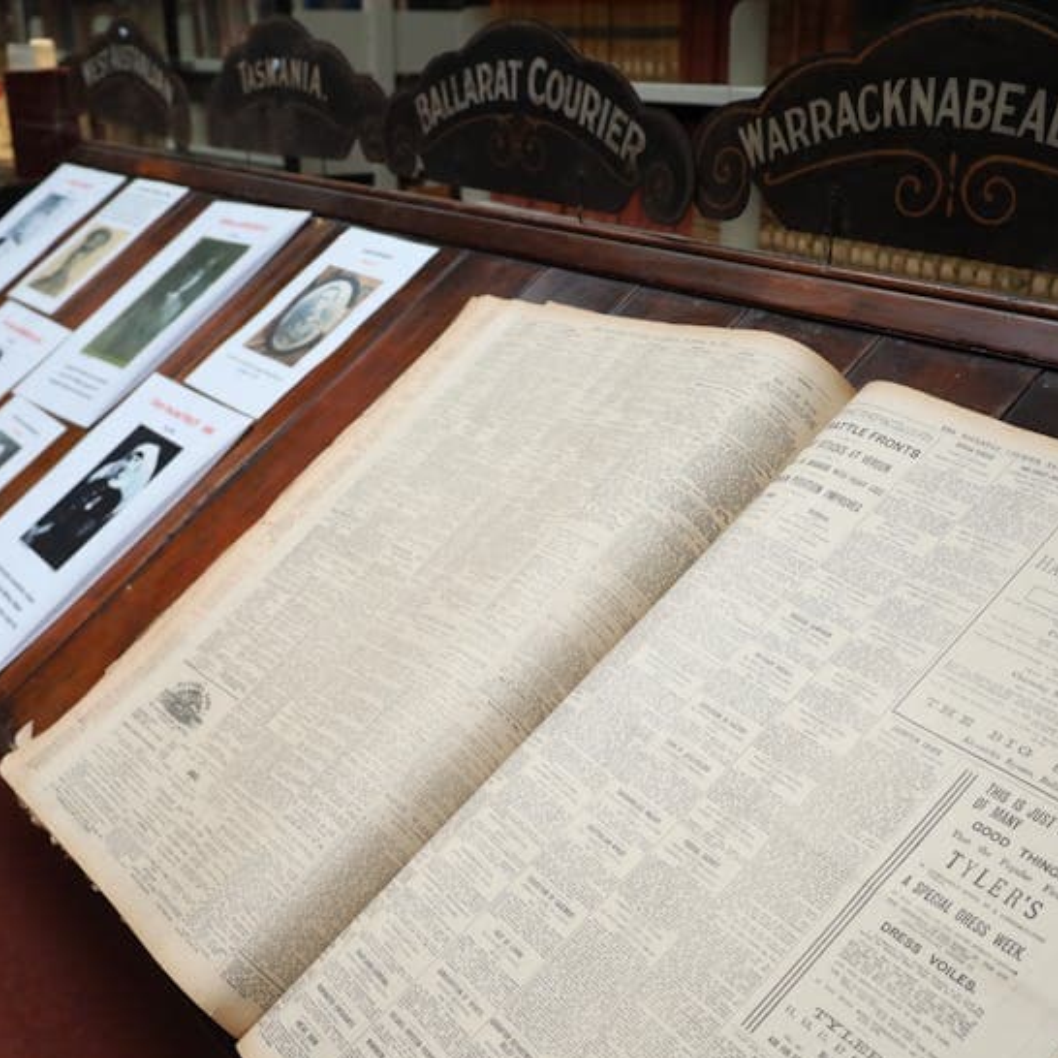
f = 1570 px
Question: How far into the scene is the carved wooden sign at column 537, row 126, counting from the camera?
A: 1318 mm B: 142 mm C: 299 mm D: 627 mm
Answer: A

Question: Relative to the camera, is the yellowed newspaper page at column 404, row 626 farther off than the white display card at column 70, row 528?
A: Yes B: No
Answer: B

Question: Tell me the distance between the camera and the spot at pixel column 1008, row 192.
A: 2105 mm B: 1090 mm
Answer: B

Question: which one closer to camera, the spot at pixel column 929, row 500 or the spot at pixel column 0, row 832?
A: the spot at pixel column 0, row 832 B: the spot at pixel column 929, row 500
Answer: B

